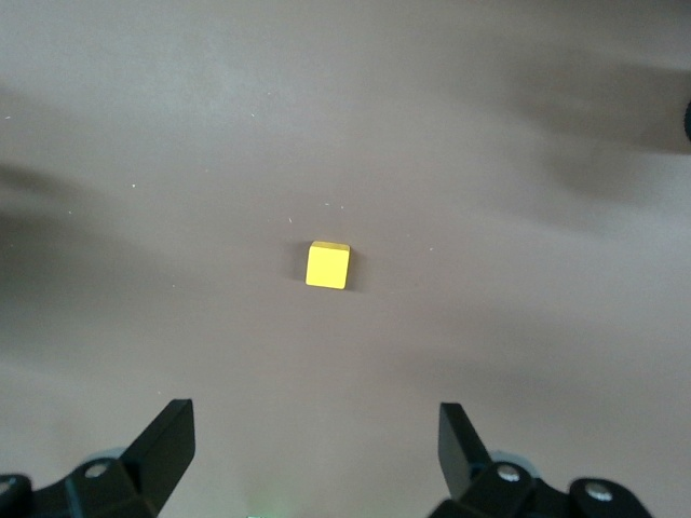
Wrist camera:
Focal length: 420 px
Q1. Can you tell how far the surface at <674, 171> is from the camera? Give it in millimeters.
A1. 524mm

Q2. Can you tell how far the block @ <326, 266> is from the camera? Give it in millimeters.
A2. 526mm

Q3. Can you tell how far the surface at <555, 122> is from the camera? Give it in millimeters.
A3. 520mm

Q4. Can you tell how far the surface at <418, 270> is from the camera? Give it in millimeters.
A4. 569mm

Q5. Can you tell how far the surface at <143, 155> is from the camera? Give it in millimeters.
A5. 559mm

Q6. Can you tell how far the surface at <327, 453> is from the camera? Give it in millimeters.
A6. 633mm

